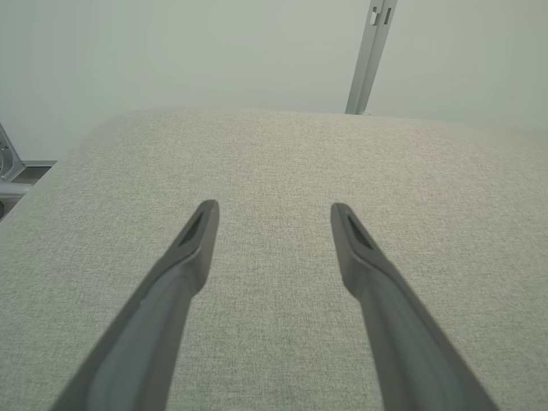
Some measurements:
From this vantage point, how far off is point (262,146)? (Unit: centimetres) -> roughly 35.4 centimetres
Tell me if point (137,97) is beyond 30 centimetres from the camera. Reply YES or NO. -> YES
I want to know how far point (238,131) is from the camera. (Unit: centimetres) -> roughly 38.4 centimetres
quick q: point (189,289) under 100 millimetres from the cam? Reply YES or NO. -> YES
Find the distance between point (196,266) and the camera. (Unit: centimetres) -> roughly 8.0 centimetres
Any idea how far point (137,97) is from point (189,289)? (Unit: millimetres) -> roughly 732 millimetres
